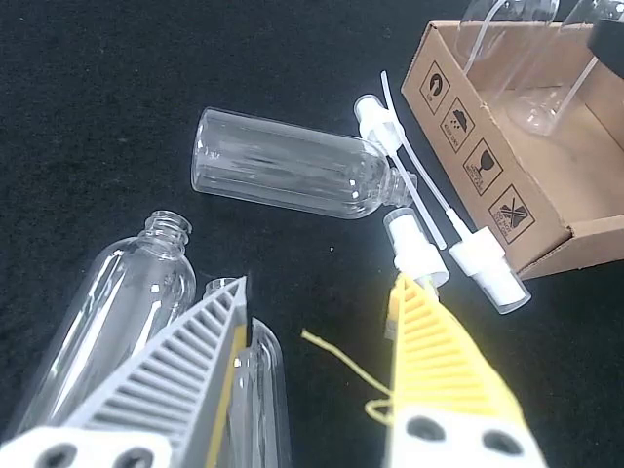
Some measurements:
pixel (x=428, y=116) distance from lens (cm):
29.0
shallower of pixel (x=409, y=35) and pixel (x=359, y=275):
pixel (x=359, y=275)
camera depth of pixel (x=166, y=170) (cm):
24.4
